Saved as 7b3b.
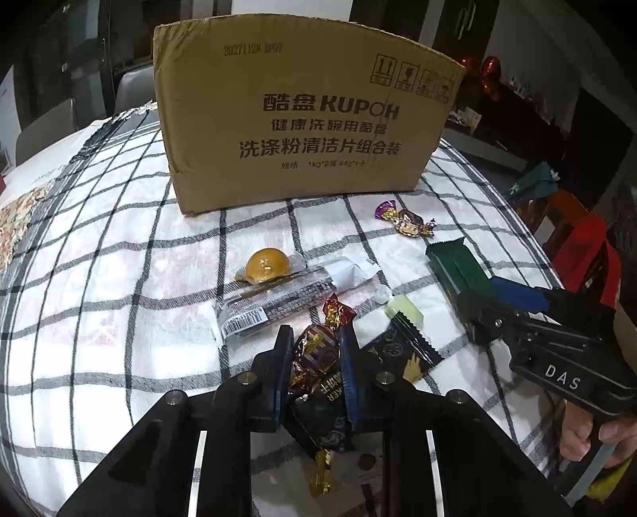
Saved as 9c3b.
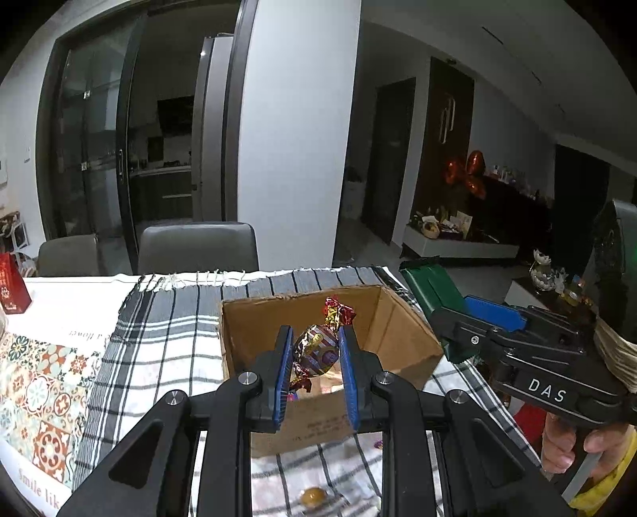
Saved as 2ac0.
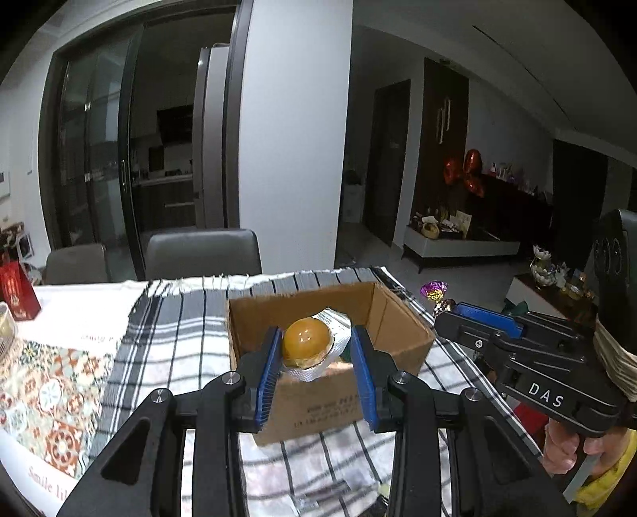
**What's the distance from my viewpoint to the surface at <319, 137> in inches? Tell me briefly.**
47.9 inches.

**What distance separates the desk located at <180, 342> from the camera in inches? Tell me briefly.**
16.5 inches.

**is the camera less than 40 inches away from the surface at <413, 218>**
No

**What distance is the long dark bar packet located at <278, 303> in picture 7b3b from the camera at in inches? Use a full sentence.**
The long dark bar packet located at <278, 303> in picture 7b3b sits about 5.2 inches away.

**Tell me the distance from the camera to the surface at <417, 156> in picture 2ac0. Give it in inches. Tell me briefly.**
Approximately 85.9 inches.

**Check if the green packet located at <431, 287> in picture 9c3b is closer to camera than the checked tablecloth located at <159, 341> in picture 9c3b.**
Yes

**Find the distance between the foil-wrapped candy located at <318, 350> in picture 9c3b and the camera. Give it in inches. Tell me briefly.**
4.7 inches or so.

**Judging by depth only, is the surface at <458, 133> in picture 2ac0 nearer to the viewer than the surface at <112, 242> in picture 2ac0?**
No

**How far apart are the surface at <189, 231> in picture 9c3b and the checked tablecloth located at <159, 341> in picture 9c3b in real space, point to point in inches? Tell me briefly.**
It comes to 14.0 inches.

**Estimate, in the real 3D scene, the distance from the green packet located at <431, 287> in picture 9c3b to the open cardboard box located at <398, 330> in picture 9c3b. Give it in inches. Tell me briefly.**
Approximately 6.9 inches.

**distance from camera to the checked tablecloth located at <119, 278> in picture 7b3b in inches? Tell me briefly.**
About 5.4 inches from the camera.

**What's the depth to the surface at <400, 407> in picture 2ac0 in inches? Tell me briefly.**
Depth: 2.6 inches.

